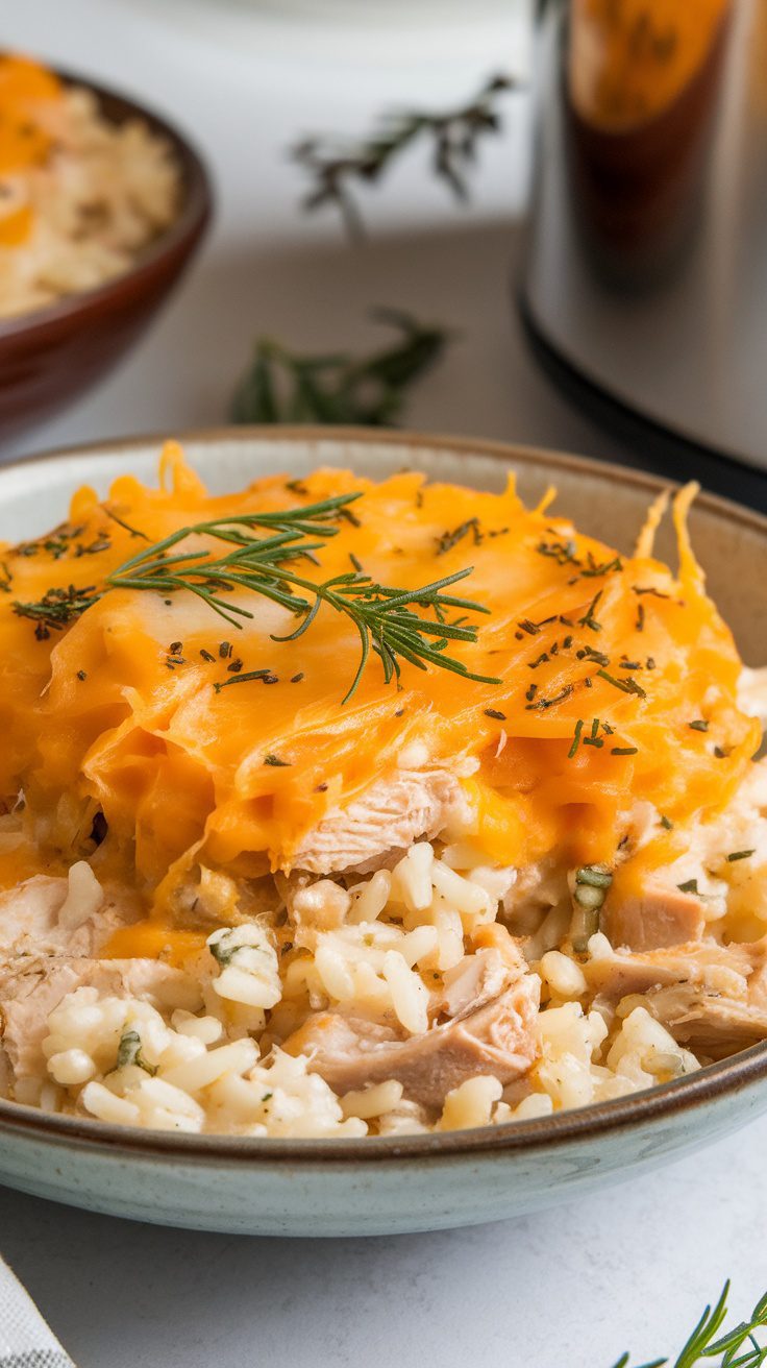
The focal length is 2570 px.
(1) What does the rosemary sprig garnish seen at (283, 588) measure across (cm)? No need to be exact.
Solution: roughly 3 centimetres
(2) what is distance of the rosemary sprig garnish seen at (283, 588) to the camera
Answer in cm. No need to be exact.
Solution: roughly 50 centimetres
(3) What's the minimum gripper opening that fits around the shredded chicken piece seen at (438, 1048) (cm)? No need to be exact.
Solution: roughly 2 centimetres
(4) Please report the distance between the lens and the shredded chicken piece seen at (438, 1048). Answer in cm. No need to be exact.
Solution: roughly 46 centimetres
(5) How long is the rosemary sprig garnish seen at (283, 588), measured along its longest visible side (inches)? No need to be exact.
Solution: roughly 4 inches
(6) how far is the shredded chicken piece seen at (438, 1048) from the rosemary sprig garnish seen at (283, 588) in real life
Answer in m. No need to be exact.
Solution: roughly 0.10 metres
